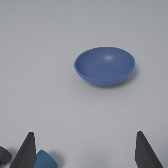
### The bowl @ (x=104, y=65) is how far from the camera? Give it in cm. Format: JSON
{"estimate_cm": 32.1}

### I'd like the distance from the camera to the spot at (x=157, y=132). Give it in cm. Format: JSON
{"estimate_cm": 21.2}

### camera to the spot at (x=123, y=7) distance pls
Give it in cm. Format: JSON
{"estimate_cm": 55.4}

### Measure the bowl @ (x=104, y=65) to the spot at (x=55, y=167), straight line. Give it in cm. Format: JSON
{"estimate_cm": 19.8}

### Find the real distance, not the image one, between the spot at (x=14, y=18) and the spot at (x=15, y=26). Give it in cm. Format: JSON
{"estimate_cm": 7.0}

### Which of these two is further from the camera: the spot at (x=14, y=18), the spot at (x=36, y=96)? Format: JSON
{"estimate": "spot at (x=14, y=18)"}

